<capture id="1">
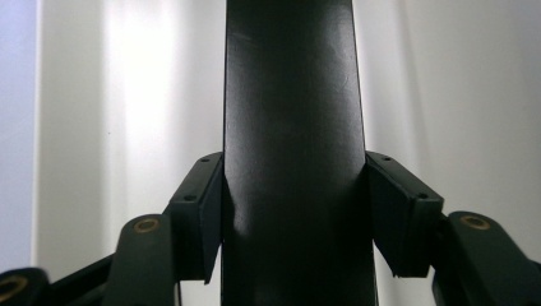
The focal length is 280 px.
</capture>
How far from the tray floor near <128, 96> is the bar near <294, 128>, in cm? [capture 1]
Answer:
11 cm
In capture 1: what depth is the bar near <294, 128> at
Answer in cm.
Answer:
9 cm
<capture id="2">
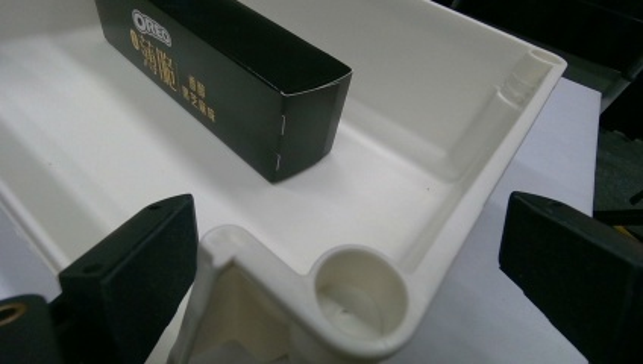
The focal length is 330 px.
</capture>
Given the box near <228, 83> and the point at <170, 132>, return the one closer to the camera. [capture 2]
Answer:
the box near <228, 83>
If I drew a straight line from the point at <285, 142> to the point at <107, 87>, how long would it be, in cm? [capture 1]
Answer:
12 cm
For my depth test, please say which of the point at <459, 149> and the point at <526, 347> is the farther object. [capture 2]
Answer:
the point at <459, 149>
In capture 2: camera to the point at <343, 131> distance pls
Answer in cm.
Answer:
23 cm
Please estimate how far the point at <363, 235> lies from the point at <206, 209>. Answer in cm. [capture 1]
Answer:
5 cm
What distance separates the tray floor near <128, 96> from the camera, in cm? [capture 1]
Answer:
16 cm
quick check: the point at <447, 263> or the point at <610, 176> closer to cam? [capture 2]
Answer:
the point at <447, 263>
